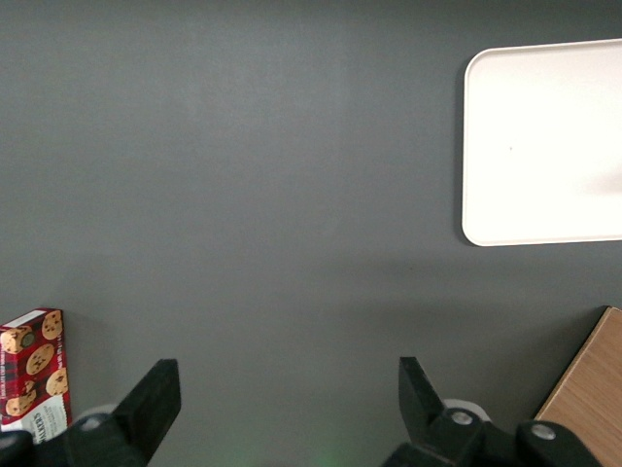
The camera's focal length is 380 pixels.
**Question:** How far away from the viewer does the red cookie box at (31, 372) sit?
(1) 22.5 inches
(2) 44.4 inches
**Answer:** 1

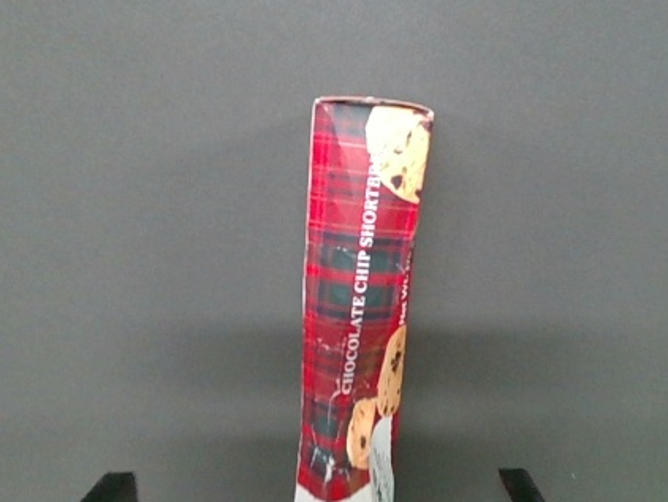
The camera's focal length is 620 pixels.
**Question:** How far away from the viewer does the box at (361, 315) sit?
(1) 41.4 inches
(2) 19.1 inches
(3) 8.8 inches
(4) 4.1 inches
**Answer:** 3

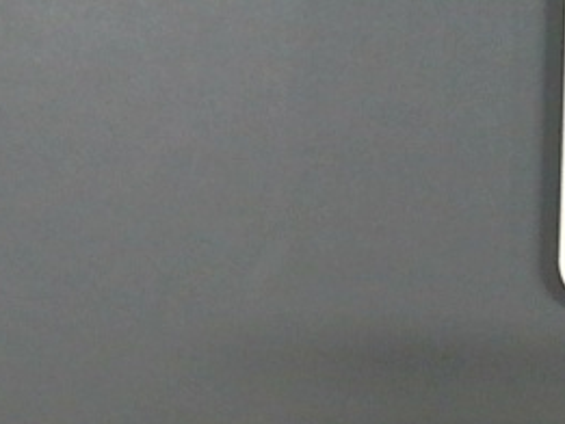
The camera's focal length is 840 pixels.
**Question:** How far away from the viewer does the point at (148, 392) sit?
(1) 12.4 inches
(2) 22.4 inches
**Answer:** 2

